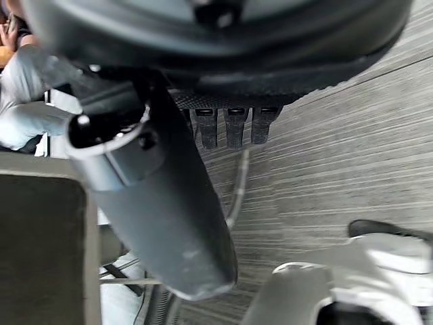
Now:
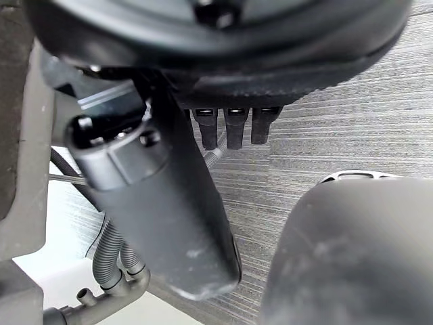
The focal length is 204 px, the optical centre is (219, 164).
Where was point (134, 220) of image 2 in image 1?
on the gripper
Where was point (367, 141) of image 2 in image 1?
[361, 192]
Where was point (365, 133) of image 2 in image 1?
[357, 185]
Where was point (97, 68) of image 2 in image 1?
on the gripper
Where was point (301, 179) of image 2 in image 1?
[313, 233]
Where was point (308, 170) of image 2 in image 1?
[317, 225]
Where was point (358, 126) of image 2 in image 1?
[350, 179]
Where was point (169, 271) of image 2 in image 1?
on the gripper
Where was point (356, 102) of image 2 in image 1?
[341, 158]
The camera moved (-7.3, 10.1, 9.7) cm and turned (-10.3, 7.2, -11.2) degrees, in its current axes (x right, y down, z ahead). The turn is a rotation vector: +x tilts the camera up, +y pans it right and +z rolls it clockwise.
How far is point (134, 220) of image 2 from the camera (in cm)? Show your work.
In image 1: it moves with the camera, so can't triangulate
Estimated depth ≈ 6.1 cm
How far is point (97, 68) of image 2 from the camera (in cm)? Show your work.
In image 1: it moves with the camera, so can't triangulate
Estimated depth ≈ 5.1 cm
